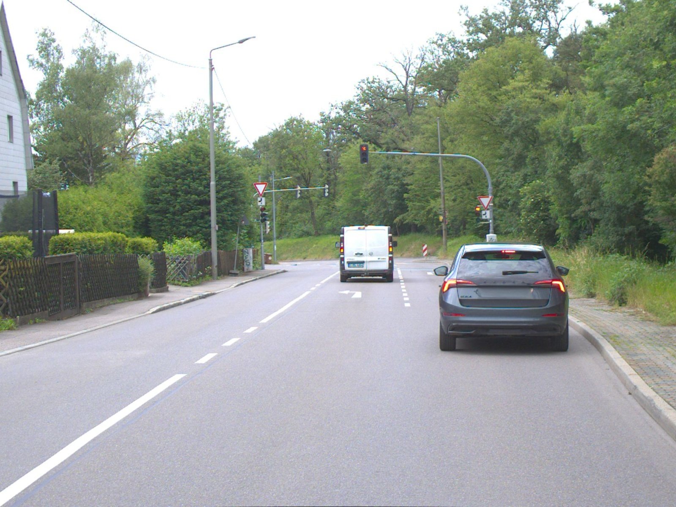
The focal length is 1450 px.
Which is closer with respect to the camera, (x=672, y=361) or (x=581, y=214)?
(x=672, y=361)

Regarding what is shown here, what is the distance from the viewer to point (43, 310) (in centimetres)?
2773

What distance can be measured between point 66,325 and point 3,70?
36942mm

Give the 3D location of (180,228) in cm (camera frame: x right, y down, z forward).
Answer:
(-651, -102, 5965)

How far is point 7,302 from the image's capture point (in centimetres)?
2625

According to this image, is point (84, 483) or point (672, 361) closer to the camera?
point (84, 483)

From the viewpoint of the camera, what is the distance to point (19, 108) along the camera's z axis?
66.2 meters

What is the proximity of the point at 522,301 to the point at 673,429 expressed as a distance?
21.6 feet

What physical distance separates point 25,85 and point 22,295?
143 feet

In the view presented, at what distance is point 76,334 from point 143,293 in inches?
481

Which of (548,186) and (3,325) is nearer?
(3,325)

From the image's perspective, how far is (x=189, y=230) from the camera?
196 feet

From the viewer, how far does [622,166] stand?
178 feet

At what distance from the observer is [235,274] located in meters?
58.5

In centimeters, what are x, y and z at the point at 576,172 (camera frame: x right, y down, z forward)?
(1131, -382, 6884)

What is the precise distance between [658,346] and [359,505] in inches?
472

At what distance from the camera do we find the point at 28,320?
26466mm

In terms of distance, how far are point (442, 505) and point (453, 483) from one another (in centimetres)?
79

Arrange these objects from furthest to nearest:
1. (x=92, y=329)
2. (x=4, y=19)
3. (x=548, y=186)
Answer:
(x=548, y=186), (x=4, y=19), (x=92, y=329)

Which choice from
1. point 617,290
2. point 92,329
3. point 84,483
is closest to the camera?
point 84,483

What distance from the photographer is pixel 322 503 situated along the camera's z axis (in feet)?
28.8

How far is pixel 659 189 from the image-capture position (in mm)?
50335

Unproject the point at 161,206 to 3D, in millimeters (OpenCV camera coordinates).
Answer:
(-7359, -1929, 60281)
